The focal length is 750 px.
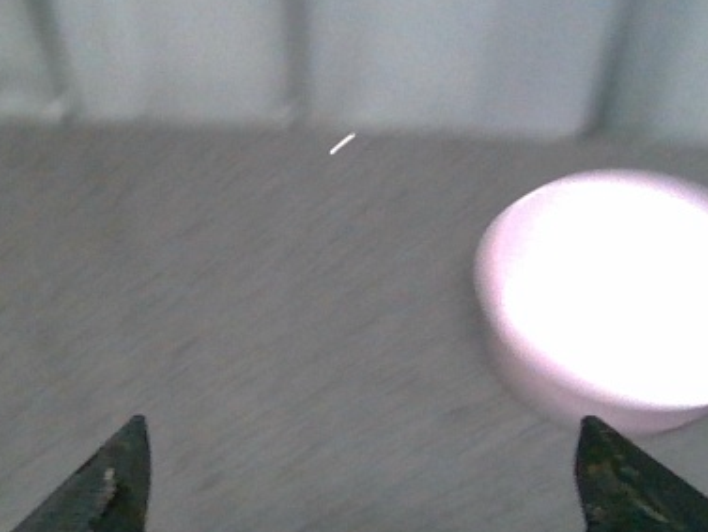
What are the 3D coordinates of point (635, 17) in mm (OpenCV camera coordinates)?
(152, -135, 420)

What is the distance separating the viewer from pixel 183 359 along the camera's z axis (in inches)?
13.47

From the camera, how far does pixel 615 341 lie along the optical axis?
0.346 m

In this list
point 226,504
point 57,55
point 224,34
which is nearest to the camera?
point 226,504

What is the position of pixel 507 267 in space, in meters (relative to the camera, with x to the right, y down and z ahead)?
(0.067, 0.001, 0.339)

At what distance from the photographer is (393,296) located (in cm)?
36.6

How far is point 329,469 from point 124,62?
0.258 metres

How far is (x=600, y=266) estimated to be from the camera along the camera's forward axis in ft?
1.203

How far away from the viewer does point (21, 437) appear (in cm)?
31.6

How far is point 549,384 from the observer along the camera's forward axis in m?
0.309

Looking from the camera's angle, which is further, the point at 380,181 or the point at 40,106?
the point at 40,106

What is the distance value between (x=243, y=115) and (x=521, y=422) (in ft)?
0.800

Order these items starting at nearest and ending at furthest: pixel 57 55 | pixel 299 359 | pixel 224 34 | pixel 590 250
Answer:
pixel 299 359
pixel 590 250
pixel 224 34
pixel 57 55

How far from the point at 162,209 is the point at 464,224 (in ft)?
0.535

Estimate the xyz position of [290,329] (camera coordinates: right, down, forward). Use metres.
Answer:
(-0.031, 0.030, 0.353)

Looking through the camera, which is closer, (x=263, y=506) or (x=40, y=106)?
(x=263, y=506)

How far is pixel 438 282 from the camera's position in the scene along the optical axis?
1.215ft

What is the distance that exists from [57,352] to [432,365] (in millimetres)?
176

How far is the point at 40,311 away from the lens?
361 mm

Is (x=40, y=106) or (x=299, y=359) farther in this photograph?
(x=40, y=106)

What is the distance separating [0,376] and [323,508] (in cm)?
16.4

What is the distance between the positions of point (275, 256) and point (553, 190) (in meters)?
0.138

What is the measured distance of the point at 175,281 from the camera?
0.373m
